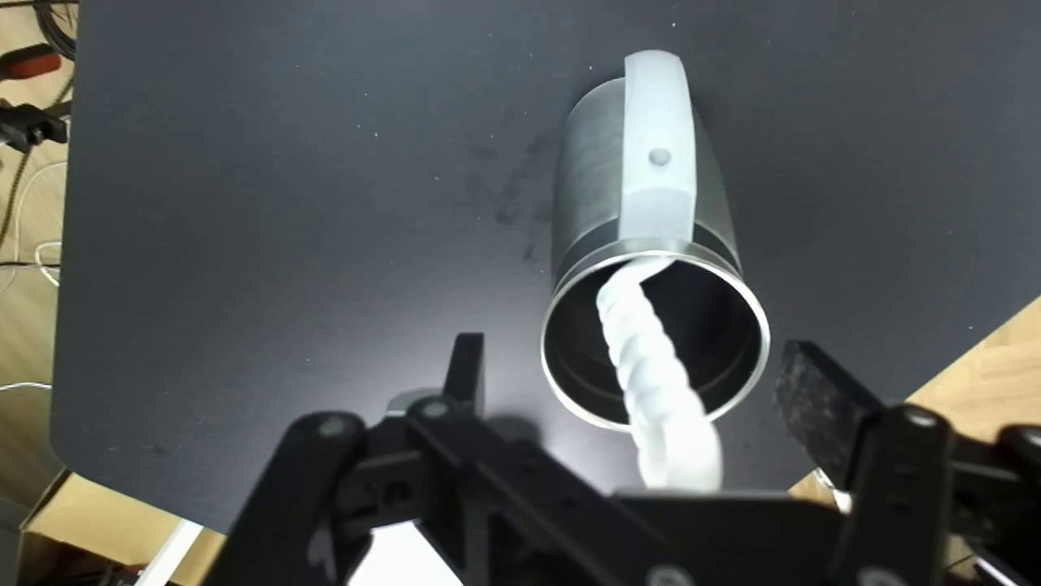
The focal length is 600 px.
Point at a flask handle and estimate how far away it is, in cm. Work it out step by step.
Pixel: (660, 135)
Opposite edges: (622, 146), (695, 148)
Apparent size = √((695 − 622)² + (148 − 146)²) = 73 px
Physical size ≈ 2.6 cm
Depth = focal length × physical size ÷ apparent size = 600 × 2.6 ÷ 73 = 21.4 cm
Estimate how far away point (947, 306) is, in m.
0.464
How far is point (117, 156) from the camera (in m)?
0.476
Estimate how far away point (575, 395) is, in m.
0.245
